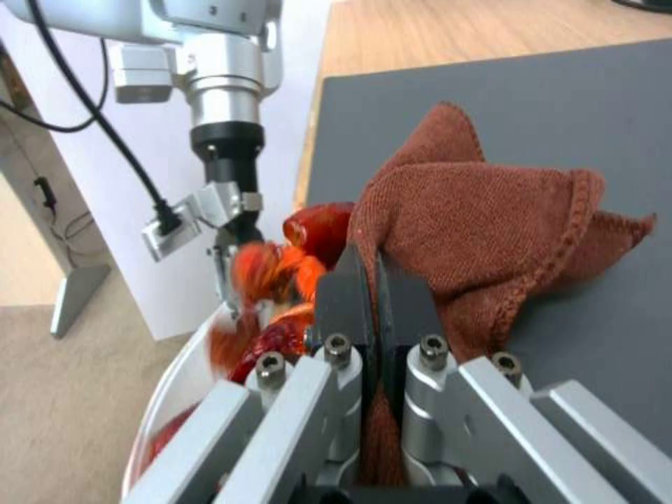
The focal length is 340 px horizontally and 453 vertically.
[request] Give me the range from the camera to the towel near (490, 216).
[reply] approx. 0.136 meters
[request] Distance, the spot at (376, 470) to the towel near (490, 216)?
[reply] approx. 0.086 meters
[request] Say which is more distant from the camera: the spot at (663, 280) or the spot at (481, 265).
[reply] the spot at (663, 280)
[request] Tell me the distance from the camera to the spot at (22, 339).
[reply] approx. 1.363 meters
